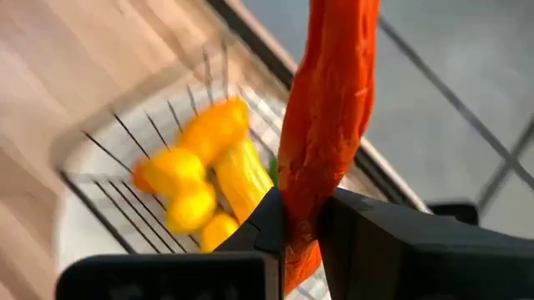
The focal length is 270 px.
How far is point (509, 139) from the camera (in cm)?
174.3
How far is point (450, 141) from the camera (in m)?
1.629
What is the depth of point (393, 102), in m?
1.606
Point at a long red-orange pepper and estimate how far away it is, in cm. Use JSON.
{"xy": [325, 125], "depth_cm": 7.5}
